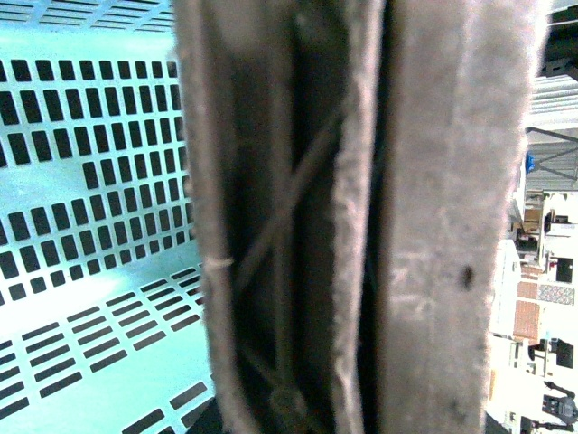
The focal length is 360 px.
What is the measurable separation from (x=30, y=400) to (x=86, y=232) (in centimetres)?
11.7

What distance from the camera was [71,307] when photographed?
0.28 meters

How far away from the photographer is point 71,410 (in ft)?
0.69

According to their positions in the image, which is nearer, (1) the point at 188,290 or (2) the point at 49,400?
(2) the point at 49,400

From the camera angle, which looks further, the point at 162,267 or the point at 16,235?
the point at 162,267

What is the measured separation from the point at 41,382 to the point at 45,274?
7.7cm

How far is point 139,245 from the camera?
30.9 centimetres

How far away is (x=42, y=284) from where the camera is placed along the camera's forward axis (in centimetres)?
26.4

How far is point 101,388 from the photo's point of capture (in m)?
0.22

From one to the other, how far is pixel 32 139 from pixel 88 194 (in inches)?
2.01

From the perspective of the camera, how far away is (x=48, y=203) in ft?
0.83

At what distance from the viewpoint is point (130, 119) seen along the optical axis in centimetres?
27.9

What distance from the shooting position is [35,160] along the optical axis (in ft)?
0.80

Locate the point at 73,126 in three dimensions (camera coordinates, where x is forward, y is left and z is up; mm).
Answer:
(253, 152, 67)

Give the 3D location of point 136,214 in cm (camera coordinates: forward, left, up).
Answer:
(30.0, 12.7, 0.6)

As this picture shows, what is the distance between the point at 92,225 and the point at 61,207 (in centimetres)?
2.6

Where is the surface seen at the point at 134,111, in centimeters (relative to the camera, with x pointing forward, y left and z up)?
(28.0, 12.0, 8.6)

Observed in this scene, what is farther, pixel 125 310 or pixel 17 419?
pixel 125 310

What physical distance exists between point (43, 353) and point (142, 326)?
0.07 m

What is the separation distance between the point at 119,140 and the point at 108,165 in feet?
0.07

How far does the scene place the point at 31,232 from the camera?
251 mm
